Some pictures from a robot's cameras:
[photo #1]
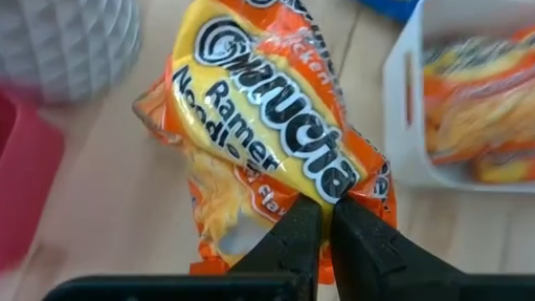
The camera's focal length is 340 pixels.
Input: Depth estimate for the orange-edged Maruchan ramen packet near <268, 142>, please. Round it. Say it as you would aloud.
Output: ten centimetres
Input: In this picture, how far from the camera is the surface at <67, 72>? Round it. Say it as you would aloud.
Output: twenty-three centimetres
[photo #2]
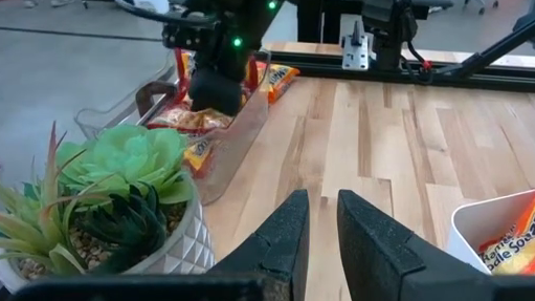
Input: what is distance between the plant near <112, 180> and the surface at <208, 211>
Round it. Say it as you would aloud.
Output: twenty centimetres
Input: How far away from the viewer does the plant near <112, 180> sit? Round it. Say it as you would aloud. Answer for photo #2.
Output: twenty-two centimetres
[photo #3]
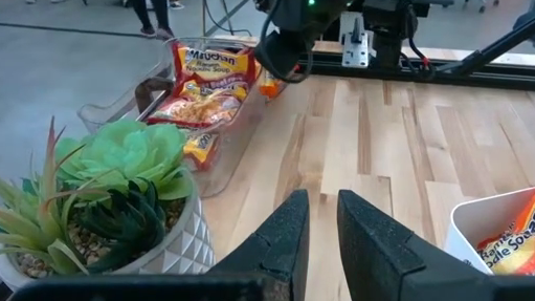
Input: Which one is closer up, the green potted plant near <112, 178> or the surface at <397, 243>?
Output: the surface at <397, 243>
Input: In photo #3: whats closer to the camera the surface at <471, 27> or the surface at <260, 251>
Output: the surface at <260, 251>
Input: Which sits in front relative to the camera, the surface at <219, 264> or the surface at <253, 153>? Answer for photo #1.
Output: the surface at <253, 153>
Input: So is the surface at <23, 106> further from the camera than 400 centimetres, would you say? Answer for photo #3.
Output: no
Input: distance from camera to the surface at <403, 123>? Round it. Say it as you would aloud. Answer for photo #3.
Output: fifty-three centimetres
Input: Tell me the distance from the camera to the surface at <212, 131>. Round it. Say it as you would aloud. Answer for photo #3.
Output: forty-four centimetres
